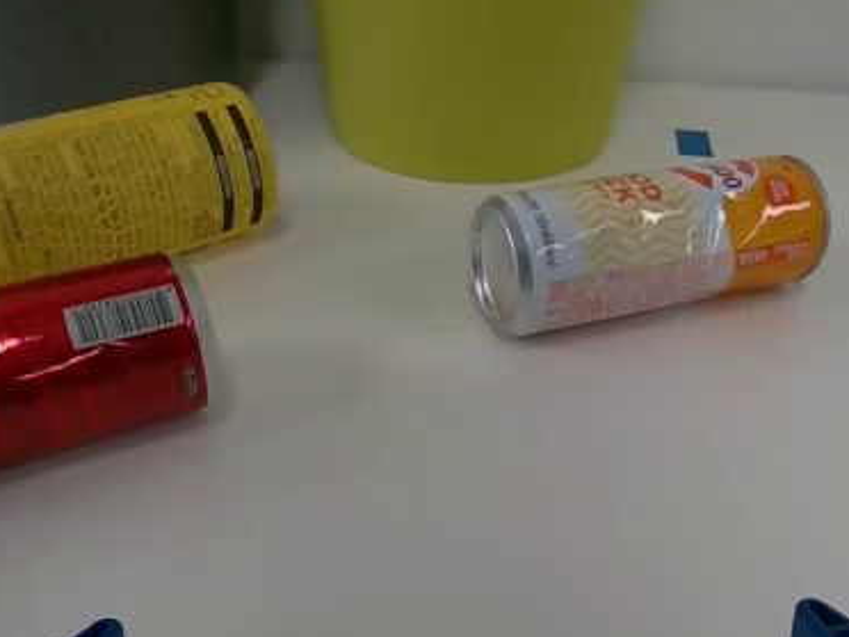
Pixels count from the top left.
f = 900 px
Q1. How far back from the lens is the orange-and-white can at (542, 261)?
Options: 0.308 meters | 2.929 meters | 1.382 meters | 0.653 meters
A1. 0.308 meters

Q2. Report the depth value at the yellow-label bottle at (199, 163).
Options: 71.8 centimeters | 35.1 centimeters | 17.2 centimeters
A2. 35.1 centimeters

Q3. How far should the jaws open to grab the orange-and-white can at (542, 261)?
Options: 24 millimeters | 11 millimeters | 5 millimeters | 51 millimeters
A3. 51 millimeters

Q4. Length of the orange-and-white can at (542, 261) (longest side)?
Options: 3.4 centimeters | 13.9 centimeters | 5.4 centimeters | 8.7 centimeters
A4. 13.9 centimeters

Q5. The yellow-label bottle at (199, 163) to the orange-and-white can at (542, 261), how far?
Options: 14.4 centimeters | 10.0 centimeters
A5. 14.4 centimeters

